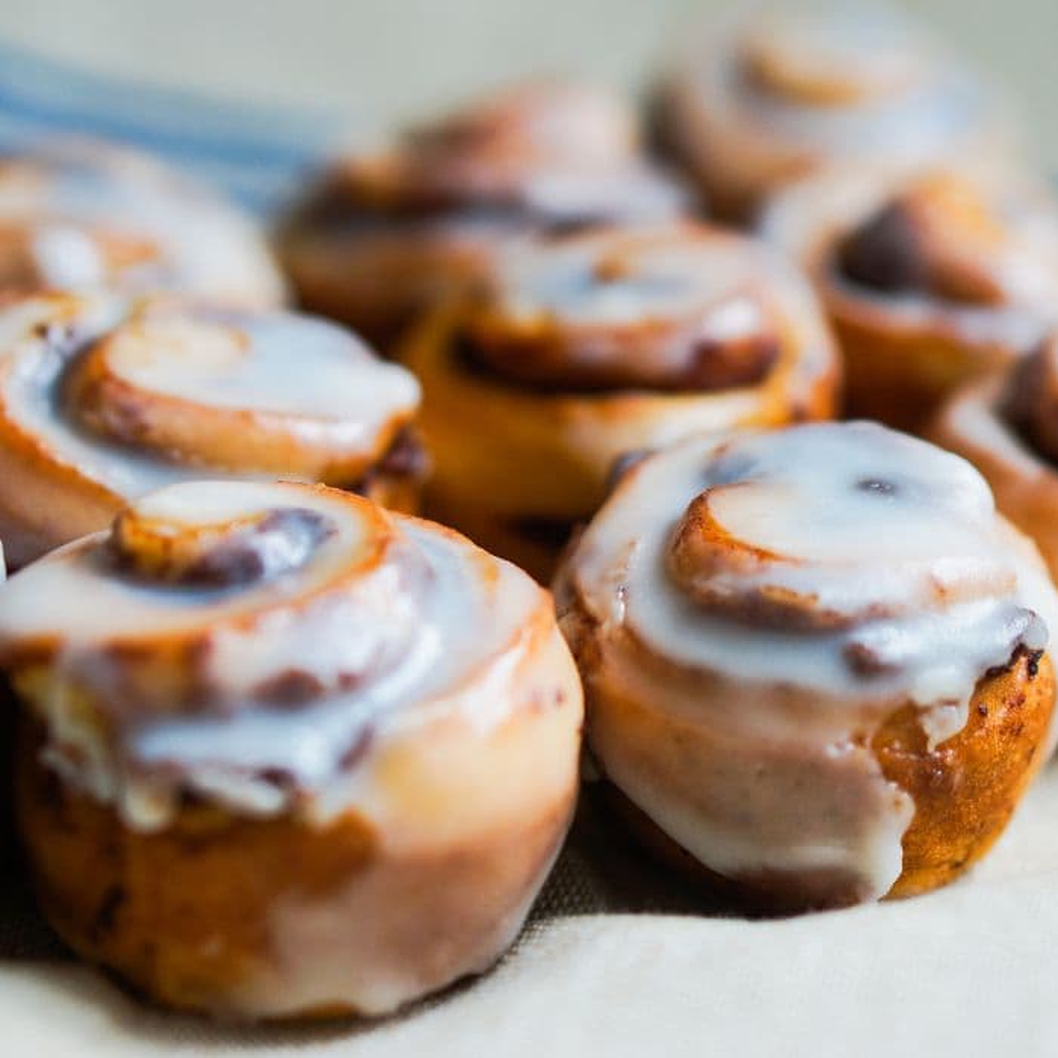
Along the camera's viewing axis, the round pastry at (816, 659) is 12 inches out.
